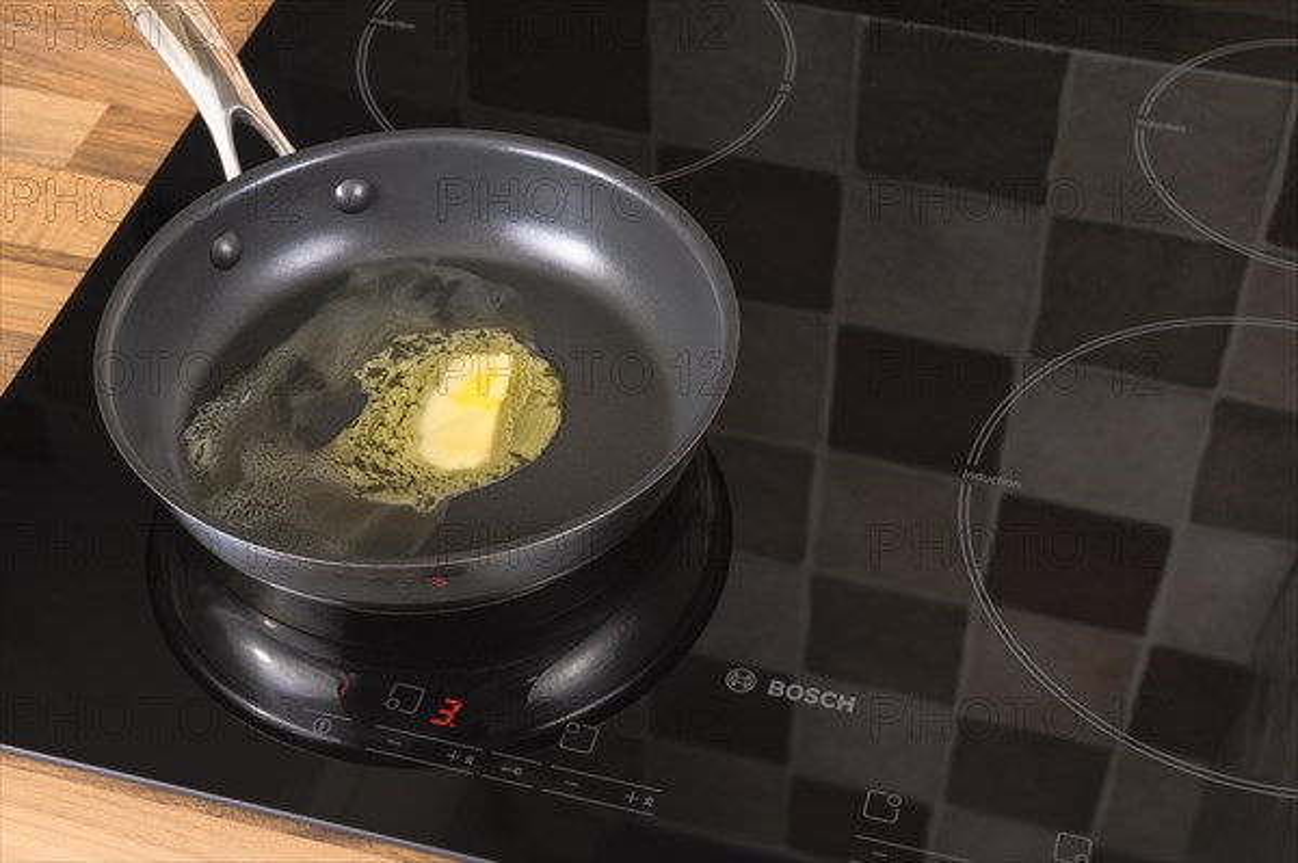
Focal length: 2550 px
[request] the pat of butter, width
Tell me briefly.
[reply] Something like 2.8 cm.
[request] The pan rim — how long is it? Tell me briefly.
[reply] 23.5 cm.
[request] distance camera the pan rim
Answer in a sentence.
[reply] That's 98.1 cm.
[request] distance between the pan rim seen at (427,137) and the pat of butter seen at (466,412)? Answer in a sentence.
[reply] They're about 11.8 cm apart.
